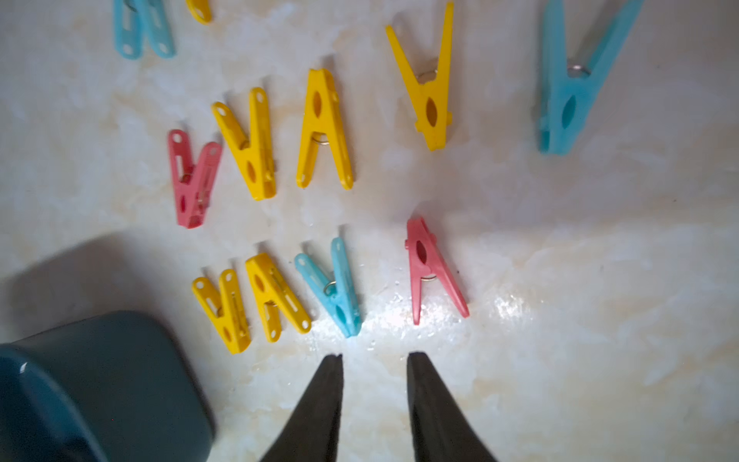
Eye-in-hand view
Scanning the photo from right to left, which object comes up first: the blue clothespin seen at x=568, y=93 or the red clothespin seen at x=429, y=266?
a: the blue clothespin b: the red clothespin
a

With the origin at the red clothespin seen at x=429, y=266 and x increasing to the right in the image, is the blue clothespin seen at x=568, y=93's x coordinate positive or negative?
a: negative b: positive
b

